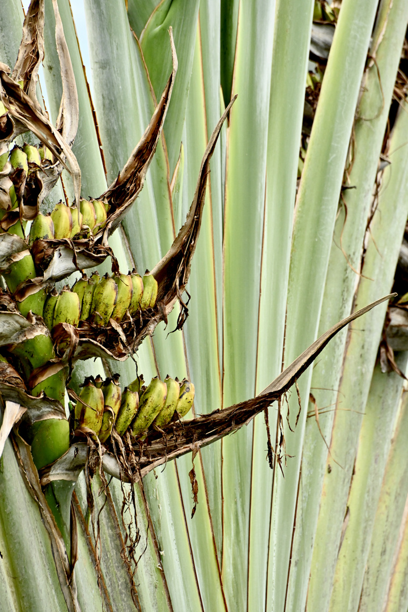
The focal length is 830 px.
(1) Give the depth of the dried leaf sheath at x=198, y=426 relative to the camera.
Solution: 90.0 cm
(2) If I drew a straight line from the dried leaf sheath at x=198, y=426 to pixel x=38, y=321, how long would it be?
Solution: 20.7 cm
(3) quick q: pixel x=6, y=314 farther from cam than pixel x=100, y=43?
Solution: No
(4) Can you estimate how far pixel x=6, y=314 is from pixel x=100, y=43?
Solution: 51.1 cm
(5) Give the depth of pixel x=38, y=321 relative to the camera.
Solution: 84.3 cm
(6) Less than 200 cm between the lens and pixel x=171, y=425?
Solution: Yes
